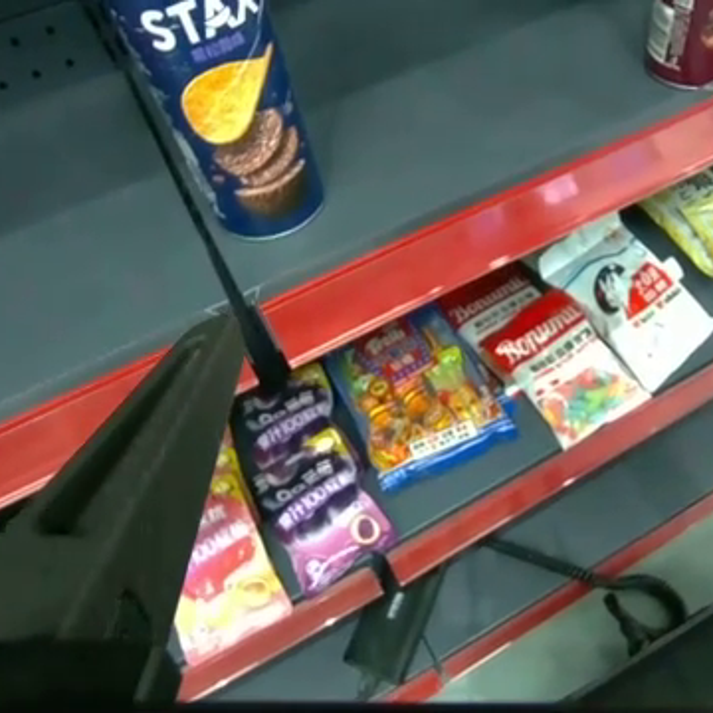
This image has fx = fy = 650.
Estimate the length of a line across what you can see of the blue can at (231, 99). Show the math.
Actual size ≈ 6.0 cm
Endpoints: (175, 128), (287, 72)
Size in pixels = sqrt((287 - 175)^2 + (128 - 72)^2) = 125 px
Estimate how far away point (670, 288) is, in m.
0.812
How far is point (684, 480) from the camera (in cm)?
114.2
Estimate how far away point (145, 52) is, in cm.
28.0
